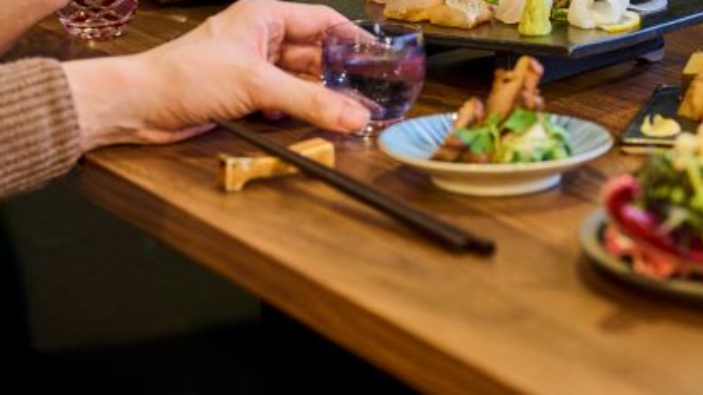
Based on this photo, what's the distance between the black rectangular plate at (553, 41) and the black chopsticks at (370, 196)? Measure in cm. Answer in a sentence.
The straight-line distance between the black rectangular plate at (553, 41) and the black chopsticks at (370, 196) is 26.6 centimetres.
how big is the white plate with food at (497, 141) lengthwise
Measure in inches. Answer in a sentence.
The estimated length of the white plate with food at (497, 141) is 5.1 inches.
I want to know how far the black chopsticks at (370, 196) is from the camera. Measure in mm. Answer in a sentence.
The black chopsticks at (370, 196) appears at a camera distance of 1290 millimetres.
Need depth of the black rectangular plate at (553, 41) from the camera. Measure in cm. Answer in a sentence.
From the viewpoint of this photo, the black rectangular plate at (553, 41) is 152.0 centimetres away.
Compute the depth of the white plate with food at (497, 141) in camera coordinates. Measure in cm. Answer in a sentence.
From the viewpoint of this photo, the white plate with food at (497, 141) is 135.3 centimetres away.
